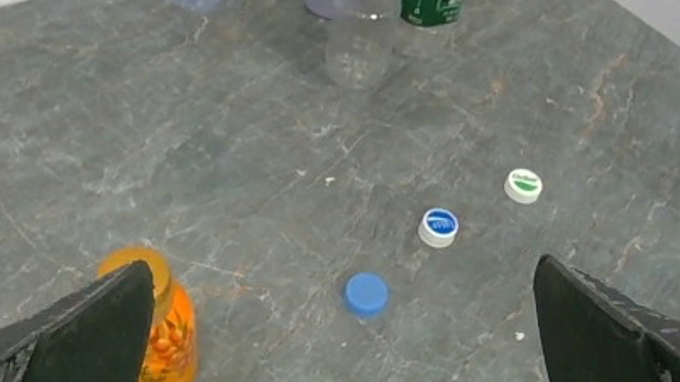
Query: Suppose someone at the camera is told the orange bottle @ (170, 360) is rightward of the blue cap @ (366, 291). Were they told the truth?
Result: no
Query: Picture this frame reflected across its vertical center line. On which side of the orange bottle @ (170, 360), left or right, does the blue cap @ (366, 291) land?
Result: left
